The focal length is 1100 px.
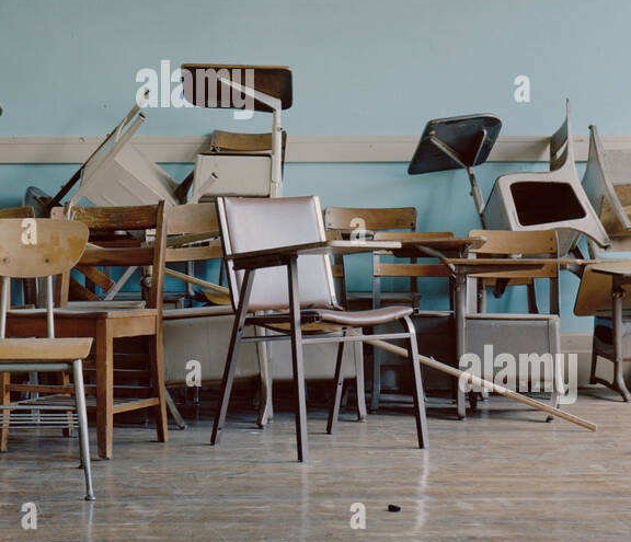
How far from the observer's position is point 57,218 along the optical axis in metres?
4.33

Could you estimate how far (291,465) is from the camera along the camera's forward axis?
4330 mm

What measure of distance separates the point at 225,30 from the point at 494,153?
1827mm

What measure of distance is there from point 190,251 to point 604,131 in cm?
303

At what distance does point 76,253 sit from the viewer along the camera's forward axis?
4076 mm

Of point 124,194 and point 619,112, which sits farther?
point 619,112

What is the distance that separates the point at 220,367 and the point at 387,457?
3.75 feet

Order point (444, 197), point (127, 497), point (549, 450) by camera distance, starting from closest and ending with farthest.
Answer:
1. point (127, 497)
2. point (549, 450)
3. point (444, 197)

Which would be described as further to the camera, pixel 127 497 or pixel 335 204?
pixel 335 204

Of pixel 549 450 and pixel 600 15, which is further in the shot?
pixel 600 15

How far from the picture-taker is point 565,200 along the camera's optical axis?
20.6 feet

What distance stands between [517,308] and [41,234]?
3.72 m

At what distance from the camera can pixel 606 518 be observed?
11.8ft

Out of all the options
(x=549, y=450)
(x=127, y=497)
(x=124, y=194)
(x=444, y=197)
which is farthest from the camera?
(x=444, y=197)

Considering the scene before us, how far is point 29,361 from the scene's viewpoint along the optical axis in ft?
12.7

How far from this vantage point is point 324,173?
22.5 feet

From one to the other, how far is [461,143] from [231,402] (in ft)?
6.50

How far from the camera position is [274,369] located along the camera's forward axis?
5451 millimetres

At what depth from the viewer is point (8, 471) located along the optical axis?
13.6ft

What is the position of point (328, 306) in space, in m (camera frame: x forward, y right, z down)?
(4.84, 0.05, 0.15)

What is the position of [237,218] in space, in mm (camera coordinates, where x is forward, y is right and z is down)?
(4728, -338, -227)

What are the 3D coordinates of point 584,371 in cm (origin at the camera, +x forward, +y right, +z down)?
(688, 158, 58)

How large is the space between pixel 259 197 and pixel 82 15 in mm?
1980
